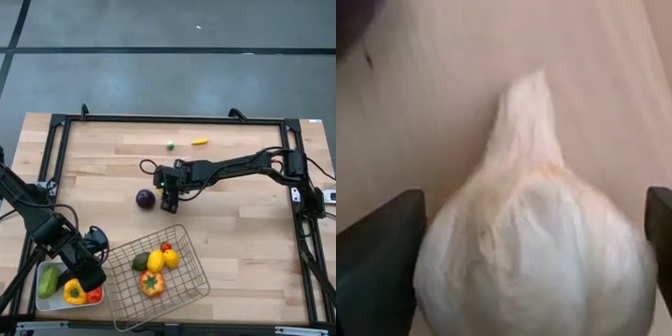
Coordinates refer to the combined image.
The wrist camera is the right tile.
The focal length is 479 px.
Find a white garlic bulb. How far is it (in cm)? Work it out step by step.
Location: (533, 260)
Opposite edges: (424, 315), (609, 199)
Span in pixels = sqrt((609 - 424)^2 + (315 - 199)^2) = 218 px
Actual span ≈ 4.1 cm
Depth = focal length * actual span / span in pixels = 479 * 4.1 / 218 = 9.0 cm
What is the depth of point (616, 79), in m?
0.124
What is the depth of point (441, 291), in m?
0.084
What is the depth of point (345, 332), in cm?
6.1
